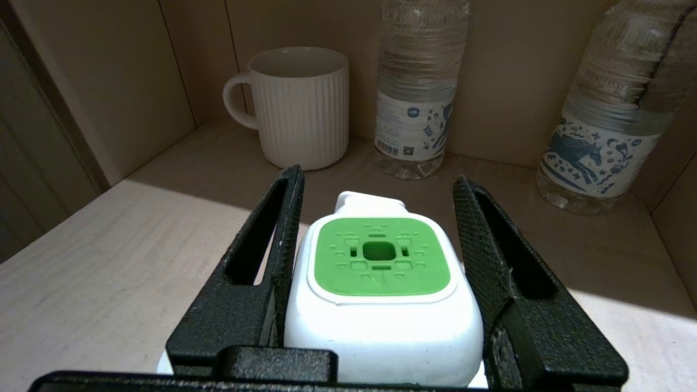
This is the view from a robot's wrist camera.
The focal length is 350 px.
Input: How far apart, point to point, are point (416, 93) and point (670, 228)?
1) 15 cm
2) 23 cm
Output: 2) 23 cm
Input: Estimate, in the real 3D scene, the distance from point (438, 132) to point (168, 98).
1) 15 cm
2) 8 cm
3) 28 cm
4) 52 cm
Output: 3) 28 cm
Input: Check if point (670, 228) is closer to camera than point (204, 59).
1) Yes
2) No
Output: 1) Yes
